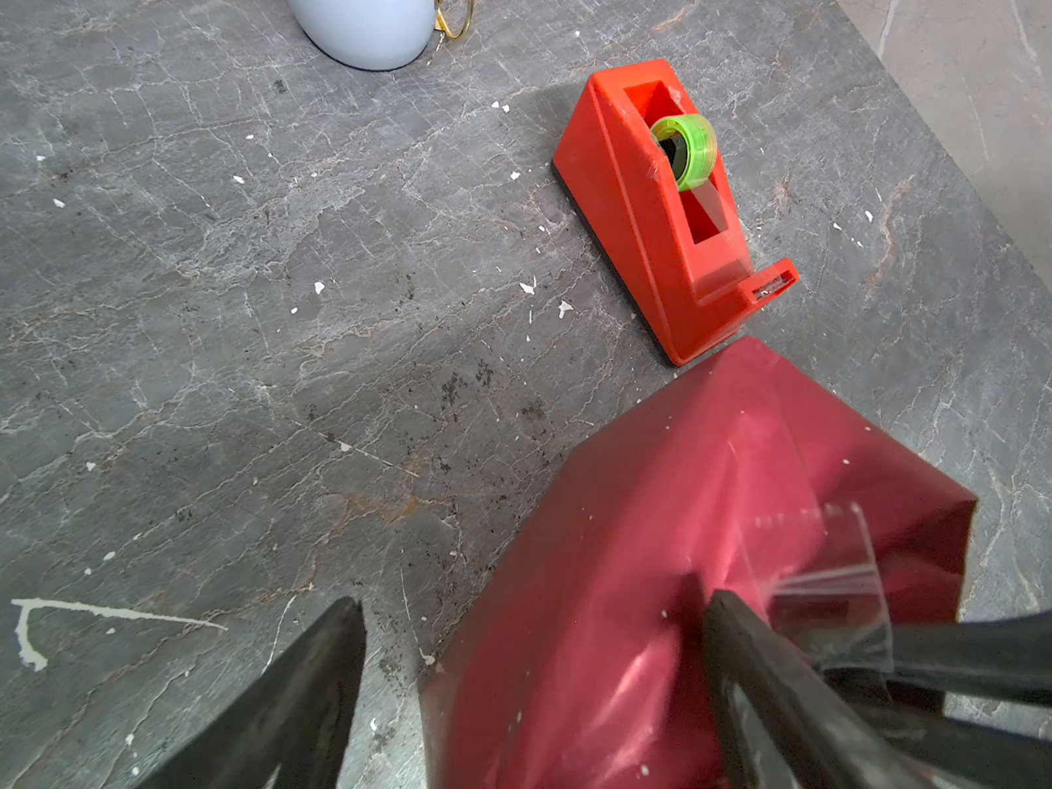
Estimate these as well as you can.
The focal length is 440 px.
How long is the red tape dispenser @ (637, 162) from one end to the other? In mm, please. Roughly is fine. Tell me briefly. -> I'd put the red tape dispenser @ (637, 162) at 147 millimetres.
